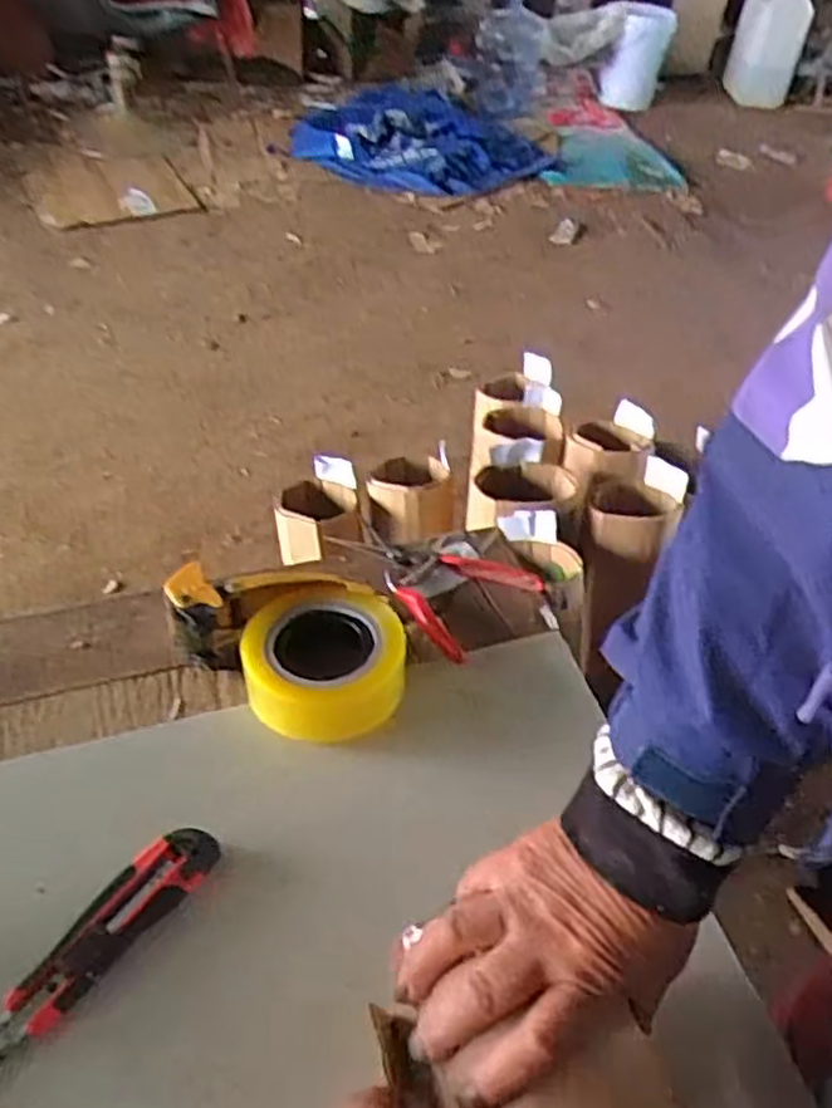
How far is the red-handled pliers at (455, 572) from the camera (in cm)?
72.9
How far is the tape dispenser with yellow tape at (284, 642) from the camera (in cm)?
63.6
